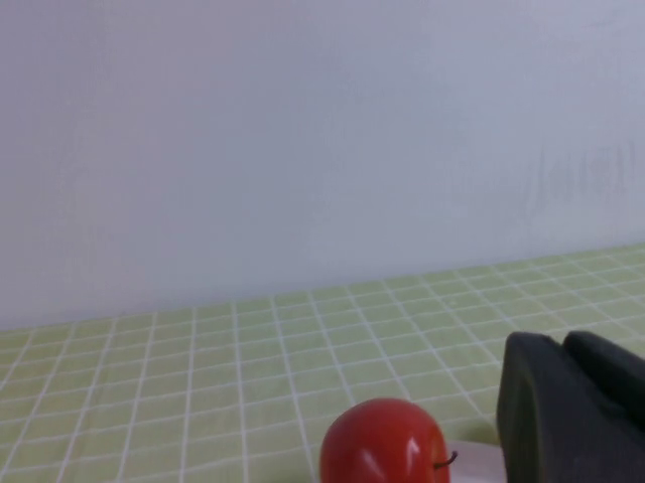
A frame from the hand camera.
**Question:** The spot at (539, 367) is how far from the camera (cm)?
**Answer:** around 9.4 cm

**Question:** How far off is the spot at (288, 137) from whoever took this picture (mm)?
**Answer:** around 680 mm

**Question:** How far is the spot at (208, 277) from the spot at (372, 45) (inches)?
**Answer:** around 12.8 in

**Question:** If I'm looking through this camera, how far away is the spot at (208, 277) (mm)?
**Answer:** around 729 mm

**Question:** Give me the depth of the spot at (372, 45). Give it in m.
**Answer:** around 0.656 m

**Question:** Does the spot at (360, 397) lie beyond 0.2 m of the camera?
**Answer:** yes

